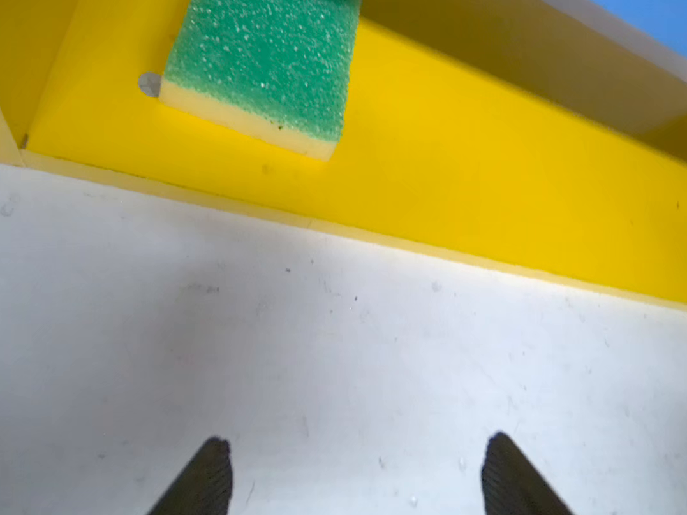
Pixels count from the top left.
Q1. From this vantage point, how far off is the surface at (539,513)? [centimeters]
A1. 7.4 centimeters

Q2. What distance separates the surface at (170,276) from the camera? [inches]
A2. 6.3 inches

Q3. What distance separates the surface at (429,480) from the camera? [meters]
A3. 0.182 meters

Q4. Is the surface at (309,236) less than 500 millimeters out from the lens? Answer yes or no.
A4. yes

